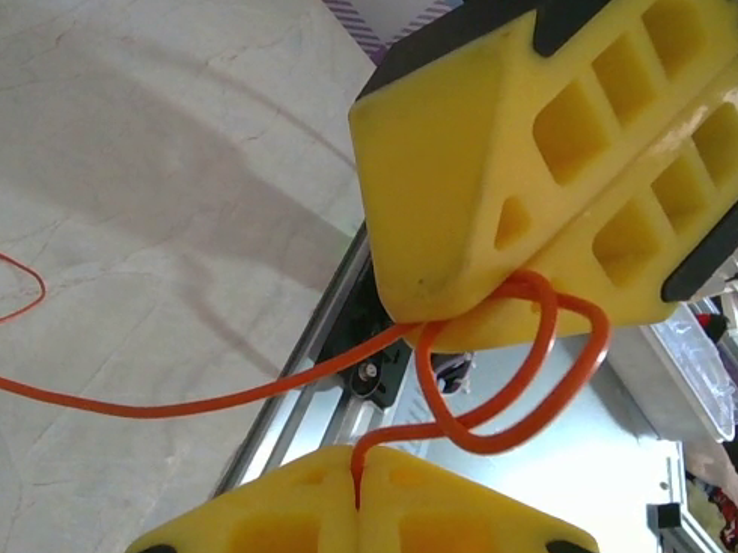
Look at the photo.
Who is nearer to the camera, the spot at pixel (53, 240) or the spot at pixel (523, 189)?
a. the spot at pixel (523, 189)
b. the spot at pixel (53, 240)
a
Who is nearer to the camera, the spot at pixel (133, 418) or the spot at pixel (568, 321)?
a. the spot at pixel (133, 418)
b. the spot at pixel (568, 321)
b
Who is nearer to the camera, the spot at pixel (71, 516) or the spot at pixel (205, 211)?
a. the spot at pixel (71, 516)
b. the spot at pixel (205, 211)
a
